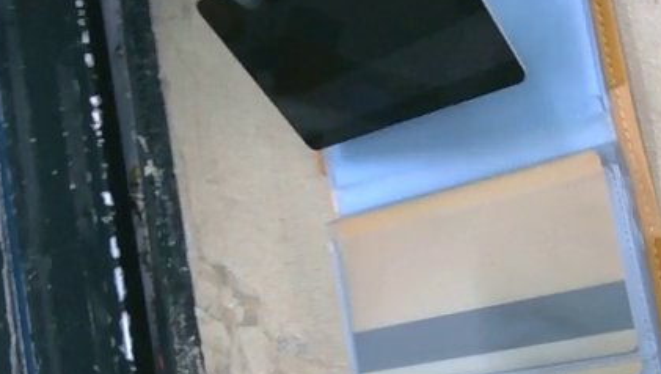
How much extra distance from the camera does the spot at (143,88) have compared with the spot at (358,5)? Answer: 12.6 cm.
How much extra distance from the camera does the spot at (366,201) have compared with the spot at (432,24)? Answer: 5.9 cm.
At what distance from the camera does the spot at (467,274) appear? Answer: 19.0 cm.
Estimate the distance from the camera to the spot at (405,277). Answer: 20.2 cm.
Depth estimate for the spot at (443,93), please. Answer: 17.1 cm.
